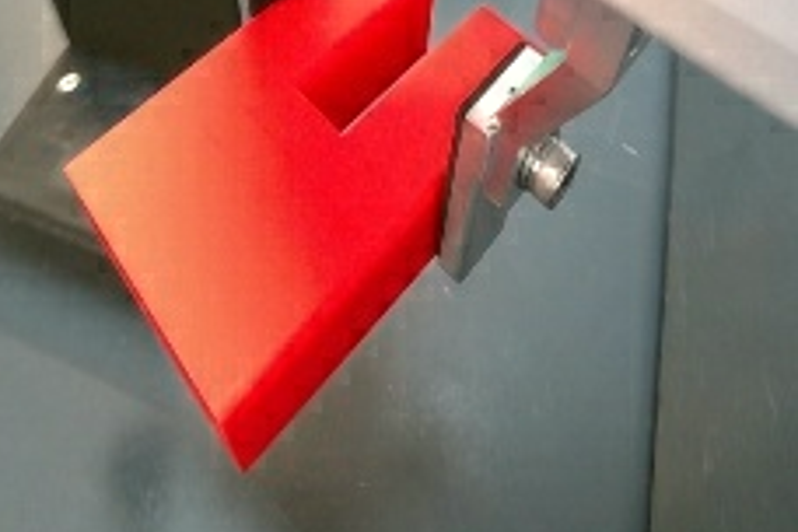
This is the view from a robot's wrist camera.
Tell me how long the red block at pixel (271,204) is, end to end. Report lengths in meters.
About 0.105 meters.
